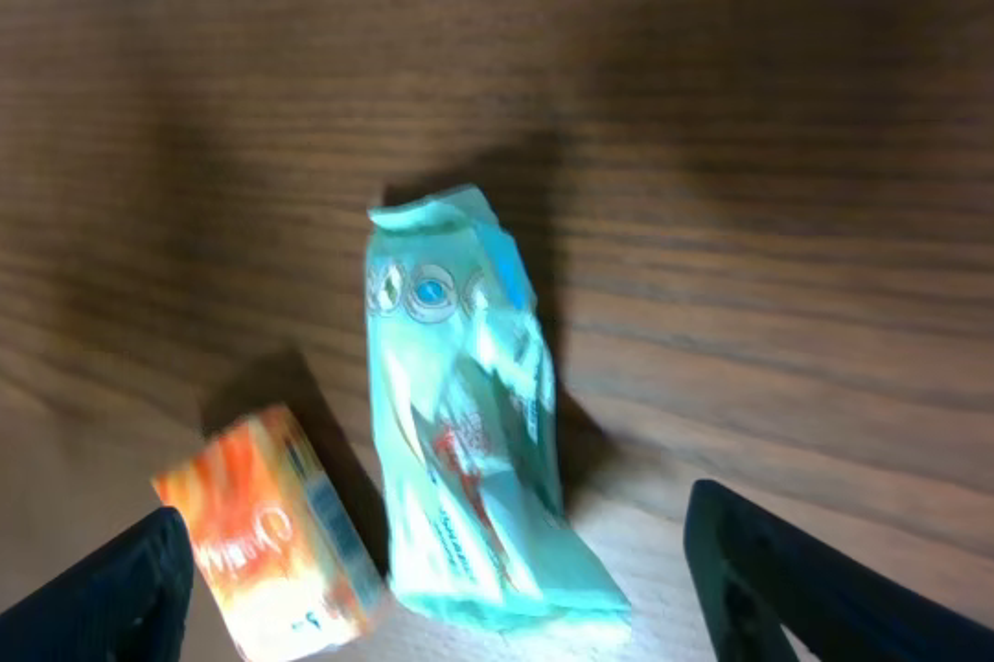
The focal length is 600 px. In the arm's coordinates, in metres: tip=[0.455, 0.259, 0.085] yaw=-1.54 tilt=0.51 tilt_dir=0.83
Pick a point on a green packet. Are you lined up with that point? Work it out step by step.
Green packet: at (496, 570)
Spot straight below the gripper: (506, 451)
Error right in the picture ≈ -0.001 m
Error up in the picture ≈ -0.028 m
Picture right, in the arm's axes = (cos(yaw), sin(yaw)) = (cos(-1.54), sin(-1.54)) = (0.031, -1.000)
Picture up, in the arm's axes = (-sin(yaw), cos(yaw)) = (1.000, 0.031)
Move = error right × picture right + error up × picture up = -0.001 × (0.031, -1.000) + (-0.028) × (1.000, 0.031) = (-0.028, 0.000) m
Target = tip + move = (0.455, 0.259) + (-0.028, 0.000) = (0.427, 0.259) m
Length of the move = √((-0.028)² + 0.000²) = 0.028 m
Lined up (within 0.02 m)? 0.028 ≥ 0.02, so no
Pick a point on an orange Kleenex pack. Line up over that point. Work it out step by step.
Orange Kleenex pack: at (284, 563)
Spot straight below the gripper: (506, 451)
Error right in the picture ≈ -0.069 m
Error up in the picture ≈ -0.044 m
Picture right, in the arm's axes = (cos(yaw), sin(yaw)) = (cos(-1.54), sin(-1.54)) = (0.031, -1.000)
Picture up, in the arm's axes = (-sin(yaw), cos(yaw)) = (1.000, 0.031)
Move = error right × picture right + error up × picture up = -0.069 × (0.031, -1.000) + (-0.044) × (1.000, 0.031) = (-0.046, 0.068) m
Target = tip + move = (0.455, 0.259) + (-0.046, 0.068) = (0.409, 0.327) m
Length of the move = √((-0.046)² + 0.068²) = 0.082 m
Lined up already (within 0.02 m)? 0.082 ≥ 0.02, so no
